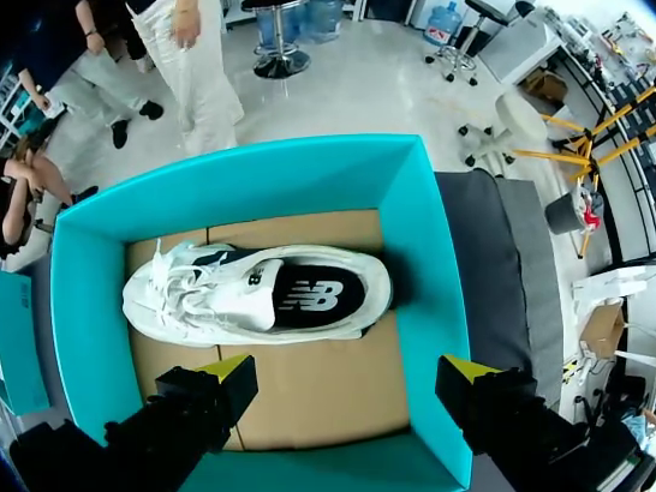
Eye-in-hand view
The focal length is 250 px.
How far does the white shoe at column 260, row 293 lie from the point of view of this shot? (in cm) Around 17.1 centimetres.
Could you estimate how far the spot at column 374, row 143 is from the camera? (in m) Around 0.174 metres.
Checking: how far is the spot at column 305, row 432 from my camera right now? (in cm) Around 23.4 centimetres.
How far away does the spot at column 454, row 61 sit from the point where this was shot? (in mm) Around 1360 millimetres.
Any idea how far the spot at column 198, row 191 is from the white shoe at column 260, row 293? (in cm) Around 11.0 centimetres.
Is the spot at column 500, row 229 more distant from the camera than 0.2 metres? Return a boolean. True
